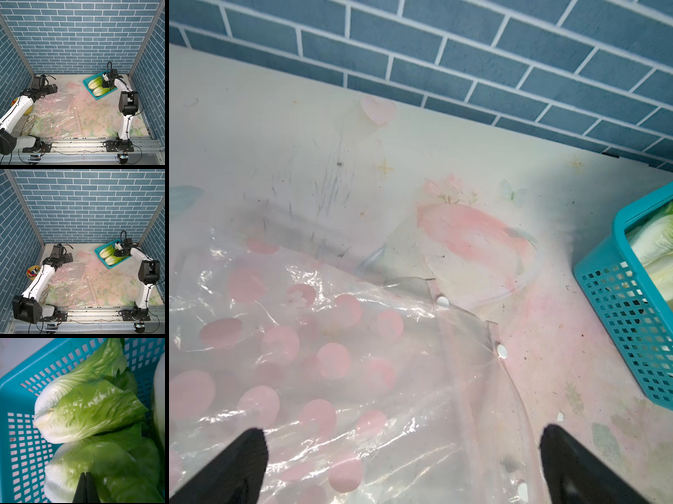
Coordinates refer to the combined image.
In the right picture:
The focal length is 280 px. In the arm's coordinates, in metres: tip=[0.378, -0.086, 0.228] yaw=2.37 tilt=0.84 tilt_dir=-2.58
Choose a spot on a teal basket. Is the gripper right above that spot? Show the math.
Teal basket: at (639, 332)
Spot straight below the gripper: (350, 393)
Error right in the picture ≈ 0.330 m
Error up in the picture ≈ 0.060 m
Picture right, in the arm's axes = (cos(yaw), sin(yaw)) = (cos(2.37), sin(2.37)) = (-0.717, 0.697)
Picture up, in the arm's axes = (-sin(yaw), cos(yaw)) = (-0.697, -0.717)
Move = error right × picture right + error up × picture up = 0.330 × (-0.717, 0.697) + 0.060 × (-0.697, -0.717) = (-0.278, 0.187) m
New position = tip + move = (0.378, -0.086) + (-0.278, 0.187) = (0.100, 0.101) m
Distance to move = √((-0.278)² + 0.187²) = 0.335 m
Lined up (within 0.02 m)? 0.335 ≥ 0.02, so no
